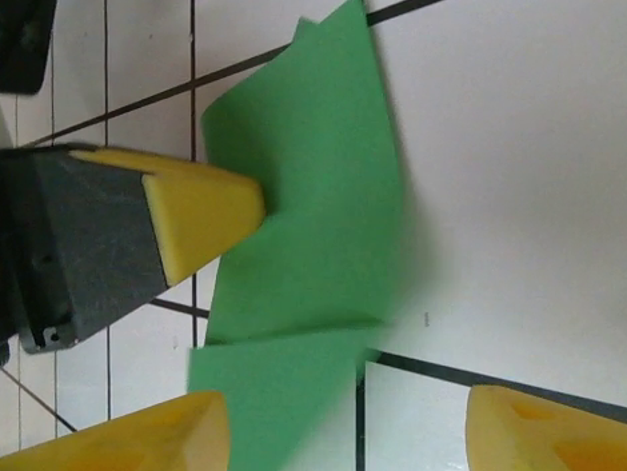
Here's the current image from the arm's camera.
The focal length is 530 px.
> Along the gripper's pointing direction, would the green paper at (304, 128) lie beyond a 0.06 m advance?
Yes.
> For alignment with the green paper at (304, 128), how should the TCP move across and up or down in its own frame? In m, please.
left by 0.012; up by 0.021
